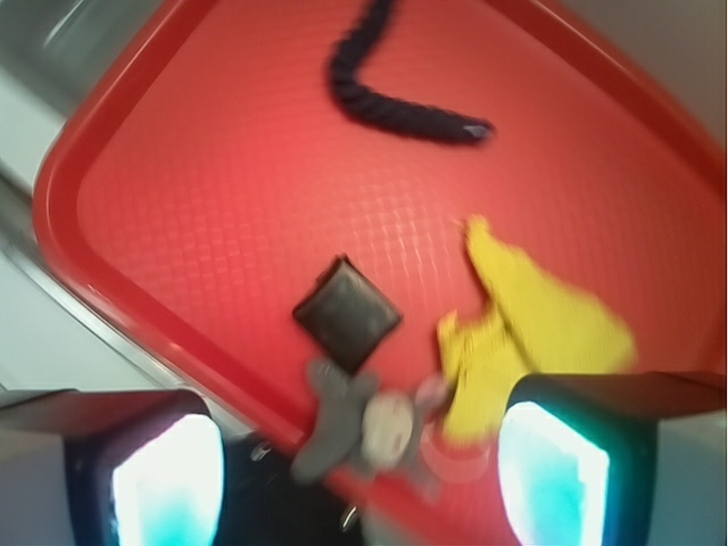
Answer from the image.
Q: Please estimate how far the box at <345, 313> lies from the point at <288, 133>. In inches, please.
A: 4.6 inches.
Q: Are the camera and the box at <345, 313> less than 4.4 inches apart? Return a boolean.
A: False
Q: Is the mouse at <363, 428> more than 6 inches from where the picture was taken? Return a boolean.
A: True
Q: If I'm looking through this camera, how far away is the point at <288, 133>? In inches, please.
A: 9.2 inches.
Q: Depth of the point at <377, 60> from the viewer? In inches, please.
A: 9.3 inches.
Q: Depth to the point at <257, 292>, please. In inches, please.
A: 9.0 inches.
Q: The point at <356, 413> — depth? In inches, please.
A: 8.3 inches.
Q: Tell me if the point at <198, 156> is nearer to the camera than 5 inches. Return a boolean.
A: False
